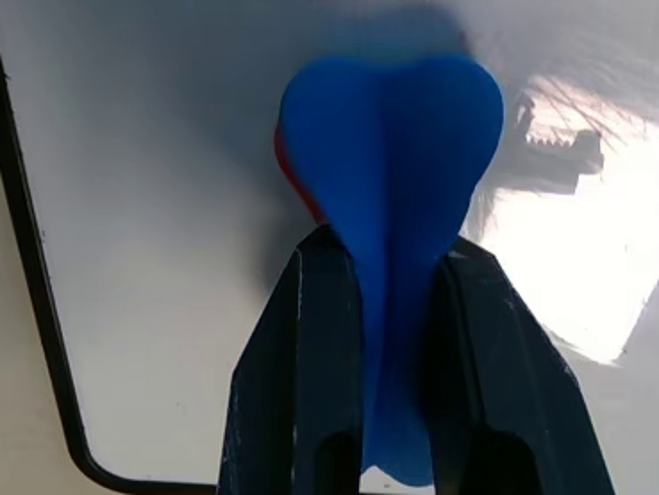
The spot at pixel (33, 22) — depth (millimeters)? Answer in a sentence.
The spot at pixel (33, 22) has a depth from the camera of 110 millimetres.
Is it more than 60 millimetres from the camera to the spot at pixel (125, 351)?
yep
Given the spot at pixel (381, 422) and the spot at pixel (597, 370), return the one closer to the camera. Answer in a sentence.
For the spot at pixel (381, 422) versus the spot at pixel (597, 370), closer to the camera is the spot at pixel (381, 422).
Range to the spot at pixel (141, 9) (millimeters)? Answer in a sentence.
Looking through the camera, the spot at pixel (141, 9) is about 109 millimetres away.
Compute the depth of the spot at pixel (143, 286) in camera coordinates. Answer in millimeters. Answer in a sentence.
The z-distance from the camera to the spot at pixel (143, 286) is 135 millimetres.
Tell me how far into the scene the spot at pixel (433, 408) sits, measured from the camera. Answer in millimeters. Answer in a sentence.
The spot at pixel (433, 408) sits 105 millimetres from the camera.
